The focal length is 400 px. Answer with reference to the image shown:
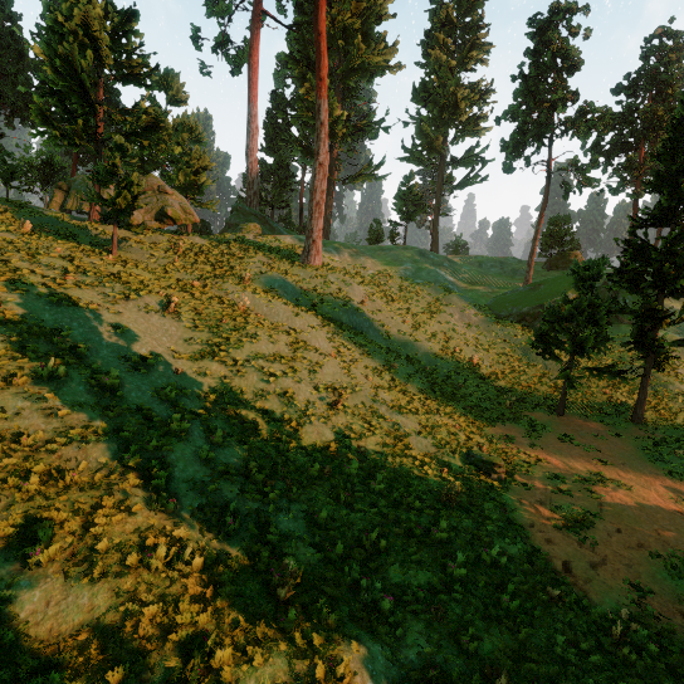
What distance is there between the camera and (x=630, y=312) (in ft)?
74.5

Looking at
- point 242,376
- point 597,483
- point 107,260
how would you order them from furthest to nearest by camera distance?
point 107,260 > point 597,483 > point 242,376

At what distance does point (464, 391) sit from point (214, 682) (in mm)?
21170

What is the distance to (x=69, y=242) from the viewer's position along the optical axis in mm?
20078

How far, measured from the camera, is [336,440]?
14.8 metres

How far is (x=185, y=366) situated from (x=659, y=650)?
15294 mm

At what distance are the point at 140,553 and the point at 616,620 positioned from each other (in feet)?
36.8

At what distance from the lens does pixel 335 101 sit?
45.7 meters

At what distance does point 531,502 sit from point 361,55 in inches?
2082

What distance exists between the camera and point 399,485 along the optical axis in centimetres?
1350

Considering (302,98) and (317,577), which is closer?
(317,577)

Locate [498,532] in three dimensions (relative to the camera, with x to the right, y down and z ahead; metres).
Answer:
(4.77, 5.86, 12.63)

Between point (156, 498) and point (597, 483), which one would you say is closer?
point (156, 498)

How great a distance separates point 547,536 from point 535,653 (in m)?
5.93

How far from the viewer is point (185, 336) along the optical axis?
16.2 meters

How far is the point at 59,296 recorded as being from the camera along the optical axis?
13.0 meters

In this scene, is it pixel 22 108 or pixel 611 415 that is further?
pixel 22 108

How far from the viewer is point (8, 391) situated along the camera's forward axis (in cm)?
895

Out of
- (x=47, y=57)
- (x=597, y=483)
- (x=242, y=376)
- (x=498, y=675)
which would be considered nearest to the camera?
(x=498, y=675)

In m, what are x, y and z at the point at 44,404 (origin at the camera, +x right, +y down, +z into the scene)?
(-6.97, 1.46, 9.04)

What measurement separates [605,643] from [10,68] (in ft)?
222

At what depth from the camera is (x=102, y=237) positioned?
23.9m

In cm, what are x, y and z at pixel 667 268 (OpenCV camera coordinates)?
(1489, -337, 1937)
